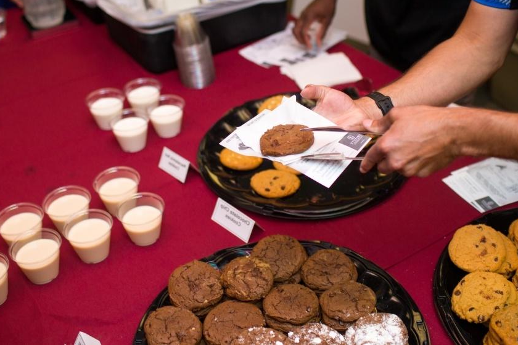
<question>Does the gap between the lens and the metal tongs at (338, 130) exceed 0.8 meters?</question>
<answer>Yes.</answer>
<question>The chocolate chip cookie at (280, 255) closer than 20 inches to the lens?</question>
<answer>No.</answer>
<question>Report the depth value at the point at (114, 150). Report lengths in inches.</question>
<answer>55.1 inches from the camera.</answer>
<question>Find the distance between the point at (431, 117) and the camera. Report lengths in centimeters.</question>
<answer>Maybe 99.4 centimeters.</answer>
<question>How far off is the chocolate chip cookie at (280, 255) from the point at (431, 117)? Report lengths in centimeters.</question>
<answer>It's about 27.8 centimeters.</answer>
